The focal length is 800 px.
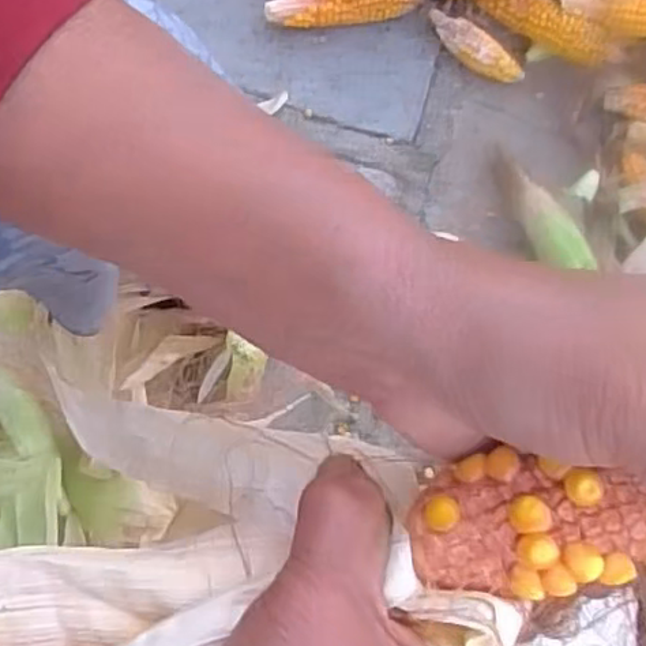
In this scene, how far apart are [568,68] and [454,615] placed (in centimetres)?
74.1

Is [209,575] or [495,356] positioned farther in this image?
[209,575]

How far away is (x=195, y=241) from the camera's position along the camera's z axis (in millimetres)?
219

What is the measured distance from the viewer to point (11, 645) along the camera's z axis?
0.821 feet

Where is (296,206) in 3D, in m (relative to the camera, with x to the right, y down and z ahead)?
(-0.007, -0.031, 0.209)

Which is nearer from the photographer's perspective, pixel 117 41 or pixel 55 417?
pixel 117 41

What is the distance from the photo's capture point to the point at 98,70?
0.216 metres

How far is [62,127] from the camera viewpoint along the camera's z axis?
214 mm

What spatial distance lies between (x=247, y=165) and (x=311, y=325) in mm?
46

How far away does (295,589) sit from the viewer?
8.77 inches

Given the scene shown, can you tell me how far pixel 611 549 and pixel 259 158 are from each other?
137 mm

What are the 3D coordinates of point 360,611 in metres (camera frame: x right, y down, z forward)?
(0.009, 0.075, 0.223)

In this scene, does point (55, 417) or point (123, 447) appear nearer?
point (123, 447)

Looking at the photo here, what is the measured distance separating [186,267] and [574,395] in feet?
0.352

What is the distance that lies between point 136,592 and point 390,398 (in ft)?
0.322

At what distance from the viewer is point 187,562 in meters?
0.252

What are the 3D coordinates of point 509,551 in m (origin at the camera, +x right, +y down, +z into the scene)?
(0.048, 0.059, 0.222)

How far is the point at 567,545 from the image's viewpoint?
219 mm

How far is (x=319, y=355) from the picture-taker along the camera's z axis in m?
0.224

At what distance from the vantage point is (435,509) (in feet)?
0.763

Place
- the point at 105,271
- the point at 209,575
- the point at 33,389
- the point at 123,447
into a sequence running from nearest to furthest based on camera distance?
the point at 209,575
the point at 123,447
the point at 105,271
the point at 33,389

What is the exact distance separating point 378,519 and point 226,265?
8.4cm

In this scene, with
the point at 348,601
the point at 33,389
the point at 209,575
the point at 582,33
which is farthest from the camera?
the point at 582,33
